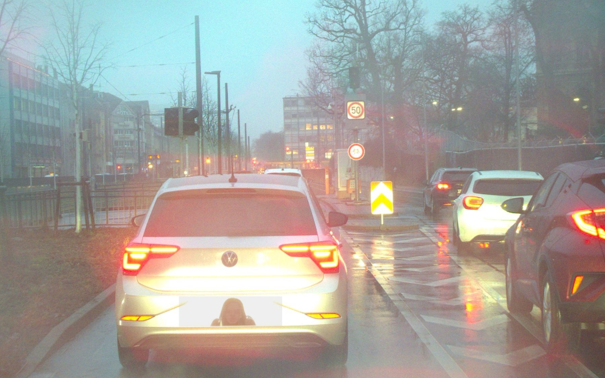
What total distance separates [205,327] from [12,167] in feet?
5.51

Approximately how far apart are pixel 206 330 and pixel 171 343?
0.25 meters

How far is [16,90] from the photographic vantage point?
7.28m

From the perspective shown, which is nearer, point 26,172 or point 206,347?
point 26,172

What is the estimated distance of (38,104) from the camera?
7.18m

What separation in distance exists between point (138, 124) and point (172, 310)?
4.14ft

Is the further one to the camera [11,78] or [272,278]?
[272,278]

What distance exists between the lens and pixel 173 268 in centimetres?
785

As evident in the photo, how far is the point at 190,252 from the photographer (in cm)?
784

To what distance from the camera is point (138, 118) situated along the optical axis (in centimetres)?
764

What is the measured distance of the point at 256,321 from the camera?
25.8 feet

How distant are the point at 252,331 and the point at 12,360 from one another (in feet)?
7.12

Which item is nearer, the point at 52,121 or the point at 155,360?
the point at 52,121

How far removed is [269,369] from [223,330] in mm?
404

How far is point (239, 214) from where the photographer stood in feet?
25.9

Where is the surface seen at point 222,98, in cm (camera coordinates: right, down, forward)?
(-54, -61, 784)

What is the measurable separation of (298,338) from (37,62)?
8.13ft

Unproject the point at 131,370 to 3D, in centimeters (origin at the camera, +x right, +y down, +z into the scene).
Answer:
(-114, 120, 770)

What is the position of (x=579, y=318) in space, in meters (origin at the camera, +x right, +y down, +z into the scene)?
(1.98, 0.92, 8.32)

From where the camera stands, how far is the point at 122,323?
786 cm

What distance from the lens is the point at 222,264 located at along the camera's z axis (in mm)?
7862
